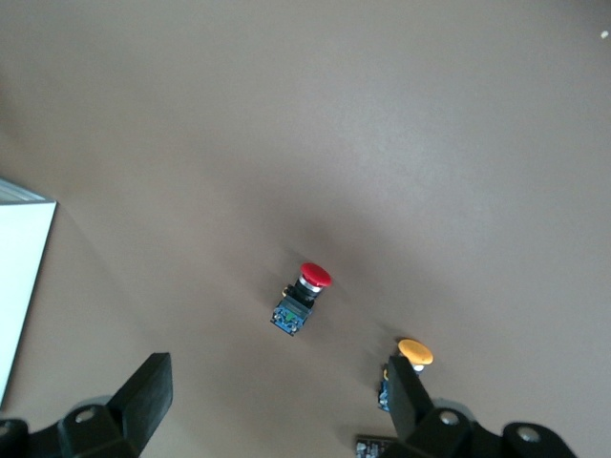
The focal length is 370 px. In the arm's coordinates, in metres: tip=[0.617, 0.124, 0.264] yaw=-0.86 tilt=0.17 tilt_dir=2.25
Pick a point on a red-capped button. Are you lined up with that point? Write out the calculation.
Red-capped button: pixel (312, 272)
Going straight down, the gripper lands at: (334, 256)
Gap right in the picture ≈ -0.024 m
Gap up in the picture ≈ -0.014 m
Picture right, in the arm's axes = (cos(yaw), sin(yaw)) = (cos(-0.86), sin(-0.86)) = (0.652, -0.758)
Picture up, in the arm's axes = (-sin(yaw), cos(yaw)) = (0.758, 0.652)
Move = gap right · picture right + gap up · picture up = -0.024 · (0.652, -0.758) + (-0.014) · (0.758, 0.652) = (-0.026, 0.009) m
New position = tip + move = (0.617, 0.124) + (-0.026, 0.009) = (0.591, 0.133) m
Length of the move = √((-0.026)² + 0.009²) = 0.028 m
Lined up (within 0.02 m)? 0.028 ≥ 0.02, so no
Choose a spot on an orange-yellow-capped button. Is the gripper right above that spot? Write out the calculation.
Orange-yellow-capped button: pixel (418, 355)
Going straight down, the gripper lands at: (334, 256)
Gap right in the picture ≈ 0.093 m
Gap up in the picture ≈ -0.101 m
Picture right, in the arm's axes = (cos(yaw), sin(yaw)) = (cos(-0.86), sin(-0.86)) = (0.652, -0.758)
Picture up, in the arm's axes = (-sin(yaw), cos(yaw)) = (0.758, 0.652)
Move = gap right · picture right + gap up · picture up = 0.093 · (0.652, -0.758) + (-0.101) · (0.758, 0.652) = (-0.016, -0.136) m
New position = tip + move = (0.617, 0.124) + (-0.016, -0.136) = (0.601, -0.012) m
Length of the move = √((-0.016)² + (-0.136)²) = 0.137 m
Lined up (within 0.02 m)? 0.137 ≥ 0.02, so no
